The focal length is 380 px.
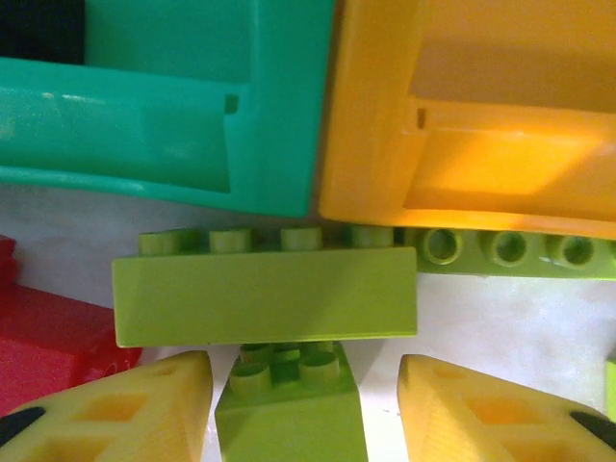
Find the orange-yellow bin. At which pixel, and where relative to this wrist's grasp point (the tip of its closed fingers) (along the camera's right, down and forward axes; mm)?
[481,154], offset (30, -48, -29)

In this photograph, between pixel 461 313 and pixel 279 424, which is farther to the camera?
pixel 461 313

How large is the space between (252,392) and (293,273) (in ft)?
0.089

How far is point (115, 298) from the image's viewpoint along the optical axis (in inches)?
3.12

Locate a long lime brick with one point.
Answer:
(266, 294)

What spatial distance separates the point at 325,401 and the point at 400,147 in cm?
5.4

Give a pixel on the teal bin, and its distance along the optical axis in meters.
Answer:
[192, 125], 0.065 meters

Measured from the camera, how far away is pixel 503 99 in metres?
0.103

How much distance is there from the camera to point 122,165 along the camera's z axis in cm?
7.3

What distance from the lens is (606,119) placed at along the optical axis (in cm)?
6.2

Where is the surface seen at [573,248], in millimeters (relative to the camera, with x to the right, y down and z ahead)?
(66, 4, 91)

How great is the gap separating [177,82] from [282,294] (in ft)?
0.145

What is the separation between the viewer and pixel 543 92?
0.338ft

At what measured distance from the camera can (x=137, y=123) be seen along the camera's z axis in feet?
0.217

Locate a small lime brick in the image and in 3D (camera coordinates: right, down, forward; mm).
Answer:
(289, 404), at (-3, 36, 79)

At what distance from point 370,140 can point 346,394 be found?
5.3cm

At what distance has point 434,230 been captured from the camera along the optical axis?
8.6cm

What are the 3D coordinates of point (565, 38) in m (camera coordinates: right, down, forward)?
(0.073, -0.054, 0.103)

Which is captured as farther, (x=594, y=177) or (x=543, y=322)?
(x=543, y=322)

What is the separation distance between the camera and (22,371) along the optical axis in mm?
79
